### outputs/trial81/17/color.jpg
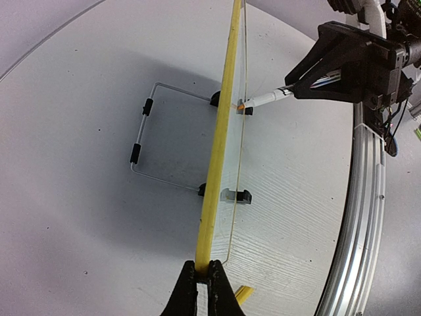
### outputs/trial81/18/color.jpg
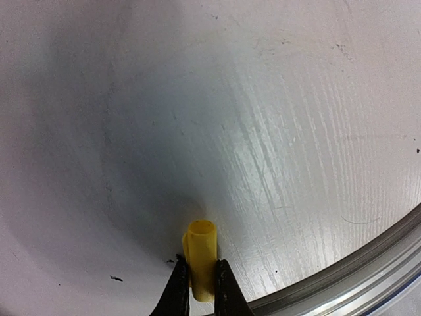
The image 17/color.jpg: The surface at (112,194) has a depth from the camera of 28.0 cm.
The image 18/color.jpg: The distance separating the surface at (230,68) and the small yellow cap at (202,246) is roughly 6.4 cm.
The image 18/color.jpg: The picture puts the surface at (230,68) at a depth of 6.9 cm.
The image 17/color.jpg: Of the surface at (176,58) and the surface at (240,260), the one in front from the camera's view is the surface at (240,260).
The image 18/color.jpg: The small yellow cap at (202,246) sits 7.9 cm from the camera.
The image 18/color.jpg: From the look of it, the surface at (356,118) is 7.9 cm from the camera.
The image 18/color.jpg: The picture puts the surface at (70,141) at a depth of 7.3 cm.
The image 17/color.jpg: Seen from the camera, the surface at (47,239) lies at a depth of 23.3 cm.
